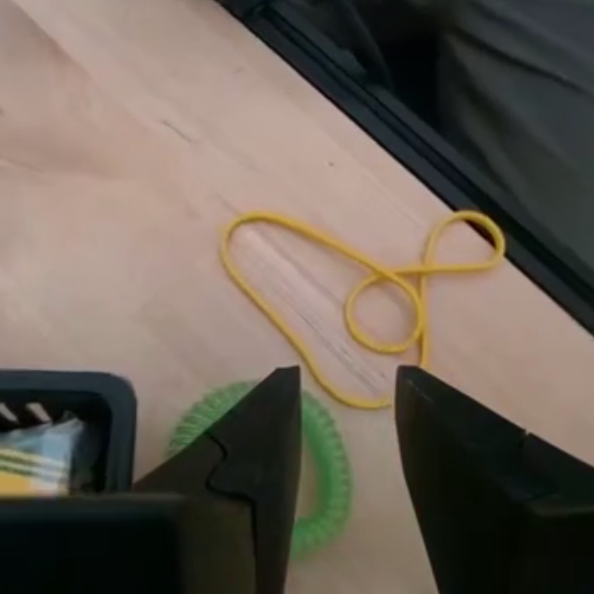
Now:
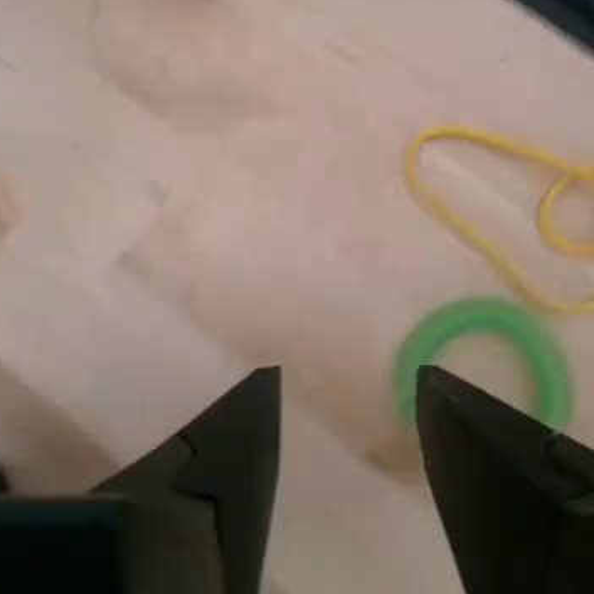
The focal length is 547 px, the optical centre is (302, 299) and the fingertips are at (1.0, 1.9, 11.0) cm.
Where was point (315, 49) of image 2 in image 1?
[152, 120]
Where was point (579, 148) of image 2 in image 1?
[390, 252]
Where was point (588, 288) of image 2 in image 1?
[382, 386]
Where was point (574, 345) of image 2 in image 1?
[361, 445]
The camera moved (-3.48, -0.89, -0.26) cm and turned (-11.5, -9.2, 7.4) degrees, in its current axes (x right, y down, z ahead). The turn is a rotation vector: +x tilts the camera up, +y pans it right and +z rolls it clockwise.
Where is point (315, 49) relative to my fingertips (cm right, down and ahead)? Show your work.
In image 1: (152, 120)
Lens distortion: small
With the camera's turn undone = (152, 120) rotated by (11.5, 9.2, -7.4) degrees = (204, 14)
Parallax in x = 204 - 315 = -111 px
Pixels from centre = 204 - 302 = -98 px
Depth = (focal length · move right - pixels from centre · move ahead) / parallax = (547 · (-3.48) - (-98) · (-0.26)) / (-111) = (-1903.56 - 25.48) / (-111) = -1929.04 / (-111) = 17.4 cm
Right of the camera = (x - centre x) · depth / focal length = (315 - 302) · 17.4 / 547 = 0.4 cm
Down from the camera = (y - centre y) · depth / focal length = (49 - 299) · 17.4 / 547 = -8.0 cm
From the fingertips = (right, down, depth) - fingertips = (0.4, -8.0, 17.4) - (1.0, 1.9, 11.0) = (-0.6, -9.9, 6.4) cm
Between the fingers? no
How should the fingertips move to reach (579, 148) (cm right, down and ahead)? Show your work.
In image 1: (390, 252)
Lens distortion: small
With the camera's turn undone = (390, 252) rotated by (11.5, 9.2, -7.4) degrees = (474, 116)
Parallax in x = 474 - 579 = -105 px
Pixels from centre = 474 - 302 = 172 px
Depth = (focal length · move right - pixels from centre · move ahead) / parallax = (547 · (-3.48) - 172 · (-0.26)) / (-105) = (-1903.56 - (-44.72)) / (-105) = -1858.84 / (-105) = 17.7 cm
Right of the camera = (x - centre x) · depth / focal length = (579 - 302) · 17.7 / 547 = 9.0 cm
Down from the camera = (y - centre y) · depth / focal length = (148 - 299) · 17.7 / 547 = -4.9 cm
From the fingertips = (right, down, depth) - fingertips = (9.0, -4.9, 17.7) - (1.0, 1.9, 11.0) = (8.0, -6.8, 6.7) cm
Between the fingers? no
